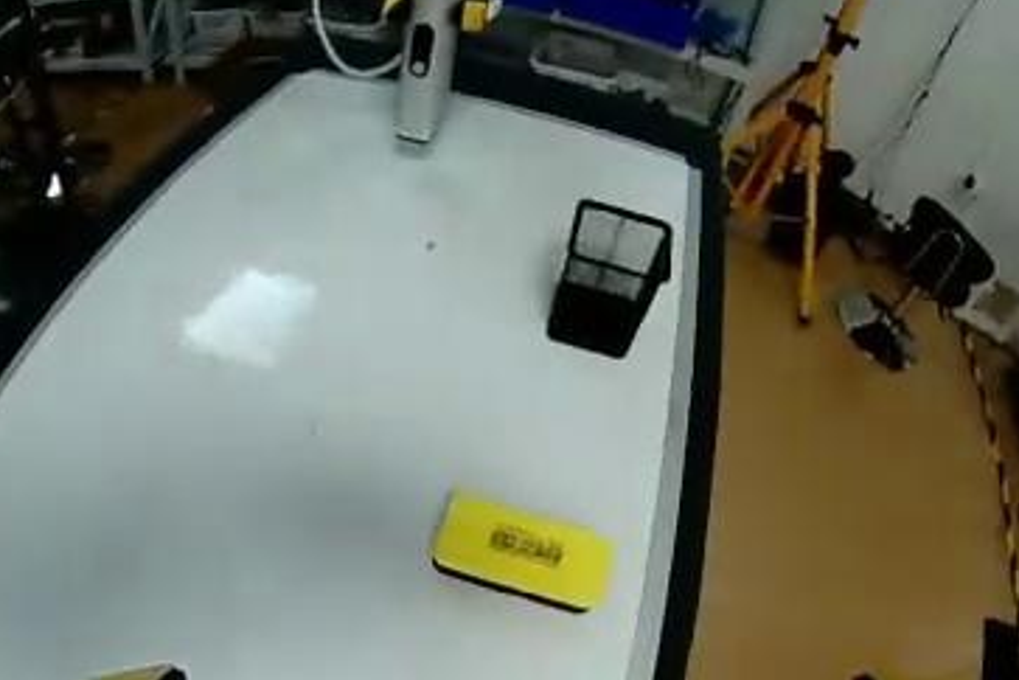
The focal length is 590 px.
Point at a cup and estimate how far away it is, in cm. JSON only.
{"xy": [610, 273], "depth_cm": 42.2}
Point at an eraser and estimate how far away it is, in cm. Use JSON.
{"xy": [520, 552], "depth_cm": 36.6}
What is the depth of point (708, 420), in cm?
48.3
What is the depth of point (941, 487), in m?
1.52
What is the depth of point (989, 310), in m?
2.07
